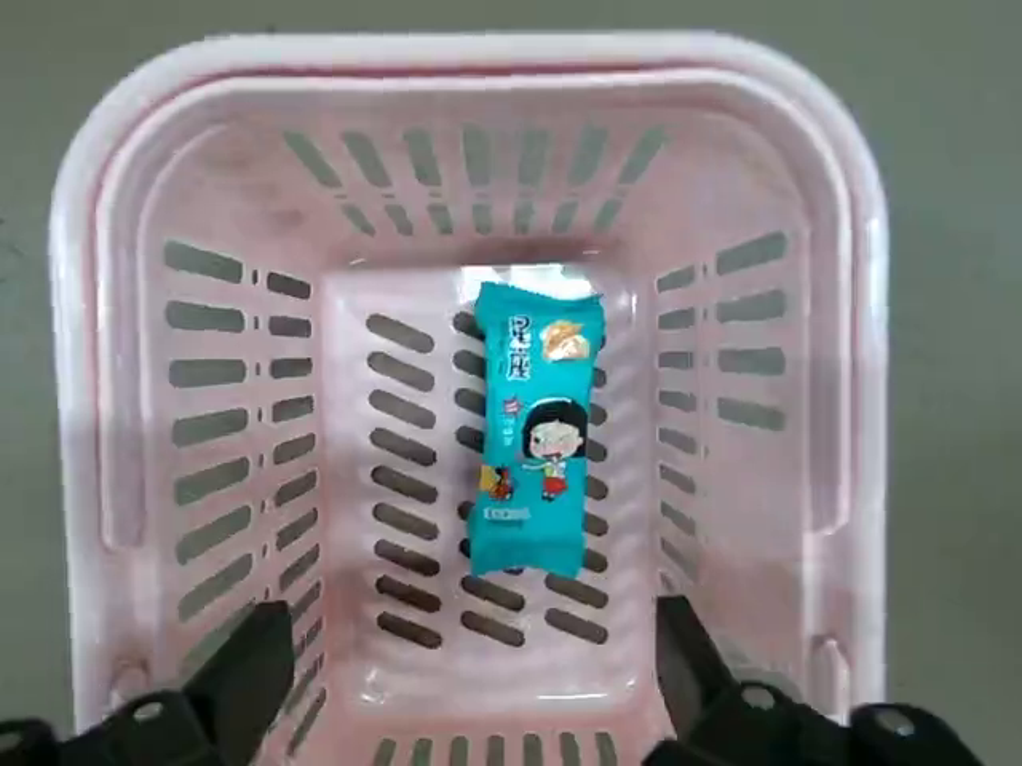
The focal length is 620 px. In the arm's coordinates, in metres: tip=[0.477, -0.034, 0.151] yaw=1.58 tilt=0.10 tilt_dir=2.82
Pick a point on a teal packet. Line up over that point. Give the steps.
Teal packet: at (534, 447)
Where the gripper would land: (486, 505)
Gap right in the picture ~ 0.020 m
Gap up in the picture ~ 0.025 m
Picture right, in the arm's axes = (cos(yaw), sin(yaw)) = (cos(1.58), sin(1.58)) = (-0.009, 1.000)
Picture up, in the arm's axes = (-sin(yaw), cos(yaw)) = (-1.000, -0.009)
Move = gap right * picture right + gap up * picture up = 0.020 * (-0.009, 1.000) + 0.025 * (-1.000, -0.009) = (-0.025, 0.020) m
Target = tip + move = (0.477, -0.034) + (-0.025, 0.020) = (0.452, -0.014) m
Length of the move = sqrt((-0.025)**2 + 0.020**2) = 0.032 m
Lined up before moving (within 0.02 m)? 0.032 >= 0.02, so no
